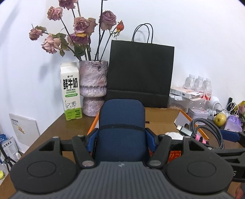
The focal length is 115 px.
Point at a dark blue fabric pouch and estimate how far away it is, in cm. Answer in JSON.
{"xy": [121, 122], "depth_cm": 13.8}
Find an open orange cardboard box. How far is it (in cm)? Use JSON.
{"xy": [162, 118], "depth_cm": 46.1}
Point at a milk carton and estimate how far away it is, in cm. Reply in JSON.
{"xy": [71, 95], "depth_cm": 41.8}
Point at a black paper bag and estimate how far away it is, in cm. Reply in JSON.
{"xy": [140, 73], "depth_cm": 42.7}
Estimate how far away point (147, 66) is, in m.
0.416
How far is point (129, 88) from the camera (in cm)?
44.7
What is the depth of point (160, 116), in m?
0.460
